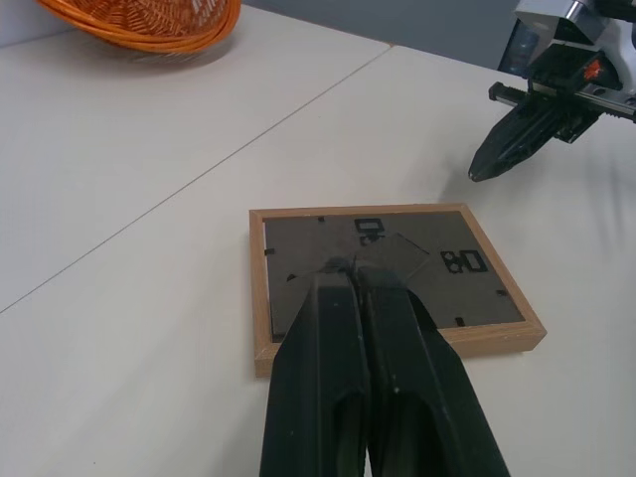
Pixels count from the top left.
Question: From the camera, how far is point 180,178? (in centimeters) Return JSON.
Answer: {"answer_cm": 32.9}

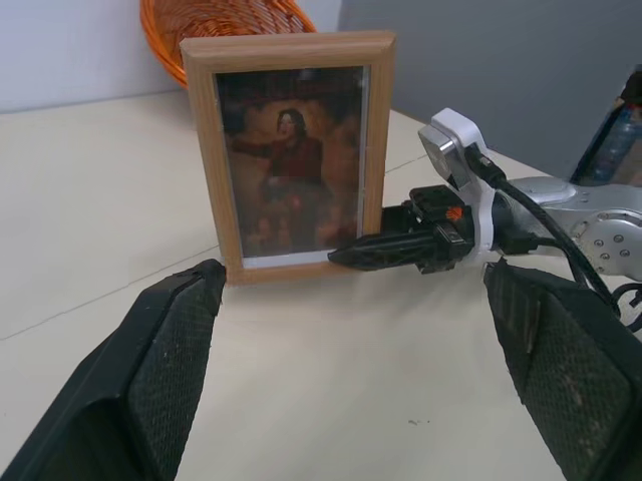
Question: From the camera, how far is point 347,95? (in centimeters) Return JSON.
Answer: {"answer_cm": 21.9}

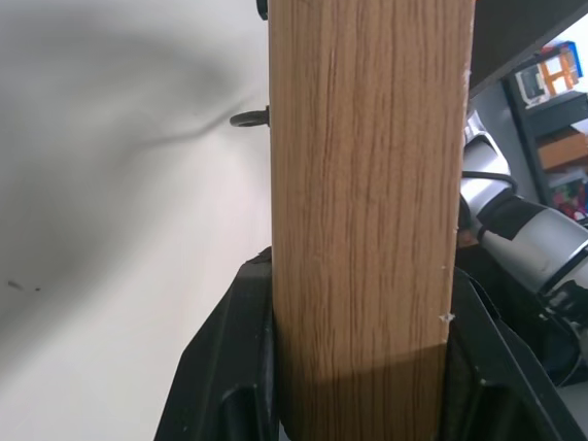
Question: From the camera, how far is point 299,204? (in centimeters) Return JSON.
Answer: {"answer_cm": 6.5}

